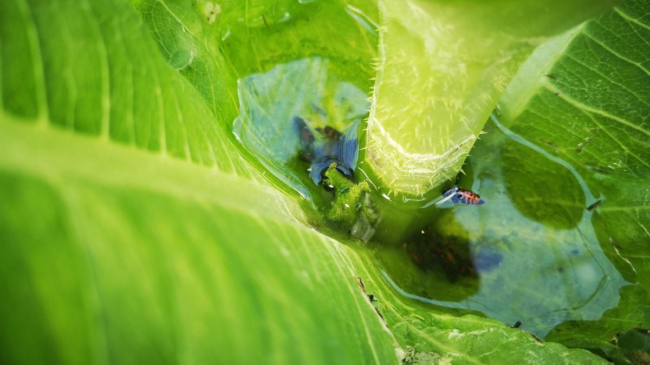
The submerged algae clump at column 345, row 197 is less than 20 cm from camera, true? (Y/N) Y
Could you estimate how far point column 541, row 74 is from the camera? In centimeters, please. 9.1 cm
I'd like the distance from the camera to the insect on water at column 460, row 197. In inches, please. 3.8 in
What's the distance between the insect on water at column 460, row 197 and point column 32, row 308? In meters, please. 0.071 m
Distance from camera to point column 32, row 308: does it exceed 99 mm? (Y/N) N
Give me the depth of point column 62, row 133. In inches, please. 1.9 in
